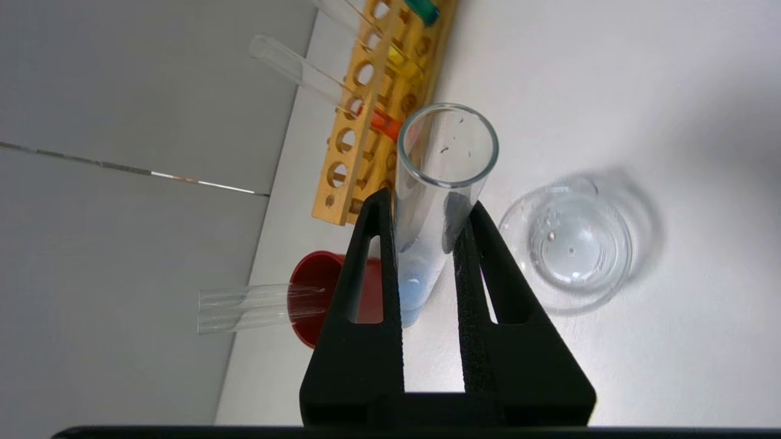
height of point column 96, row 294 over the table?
17.7 cm

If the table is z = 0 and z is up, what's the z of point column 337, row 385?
27.1 cm

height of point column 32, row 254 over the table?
23.4 cm

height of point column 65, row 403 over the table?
18.2 cm

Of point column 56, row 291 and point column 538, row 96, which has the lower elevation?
point column 538, row 96

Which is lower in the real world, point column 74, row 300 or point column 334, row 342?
point column 74, row 300

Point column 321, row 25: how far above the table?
0.0 cm

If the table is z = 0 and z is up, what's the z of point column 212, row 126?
10.0 cm

